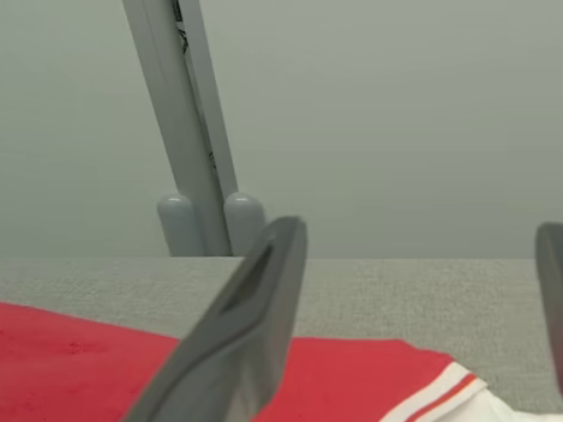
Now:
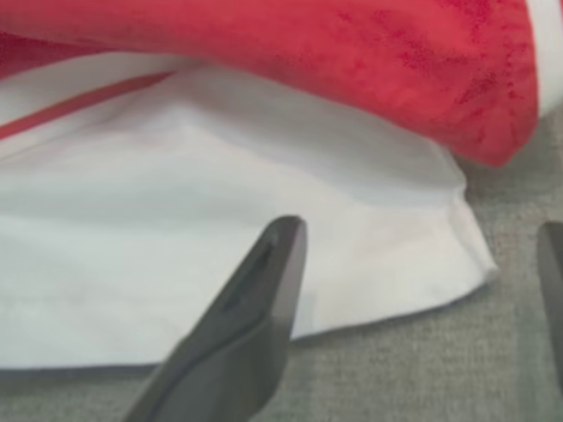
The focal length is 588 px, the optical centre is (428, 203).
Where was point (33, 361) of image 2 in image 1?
out of view
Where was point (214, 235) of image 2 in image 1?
out of view
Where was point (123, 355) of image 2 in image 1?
out of view
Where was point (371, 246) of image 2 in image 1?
out of view
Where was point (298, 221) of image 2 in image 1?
moved
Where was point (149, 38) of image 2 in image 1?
out of view
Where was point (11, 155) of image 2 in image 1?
out of view
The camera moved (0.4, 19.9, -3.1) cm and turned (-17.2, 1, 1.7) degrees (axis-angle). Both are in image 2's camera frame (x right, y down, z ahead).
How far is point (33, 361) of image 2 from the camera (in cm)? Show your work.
In image 1: out of view, so can't triangulate
Depth ≈ 11.0 cm
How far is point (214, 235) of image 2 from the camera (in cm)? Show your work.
In image 1: out of view, so can't triangulate
Depth ≈ 12.6 cm
